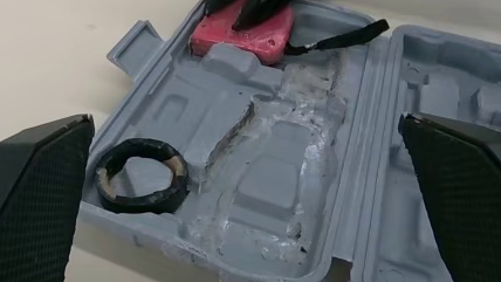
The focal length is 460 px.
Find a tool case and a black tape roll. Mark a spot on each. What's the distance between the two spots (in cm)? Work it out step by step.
Tool case: at (303, 183), depth ≈ 21.8 cm
Black tape roll: at (165, 200), depth ≈ 20.1 cm
Offset in the image plane ≈ 6.4 cm
Depth offset = 21.8 - 20.1 = 1.7 cm
Distance = sqrt(offset in the image plane^2 + depth offset^2) = sqrt(6.4^2 + 1.7^2) = 6.6 cm
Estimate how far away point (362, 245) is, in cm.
18.5
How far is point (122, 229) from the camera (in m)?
0.186
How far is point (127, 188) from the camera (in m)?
0.212
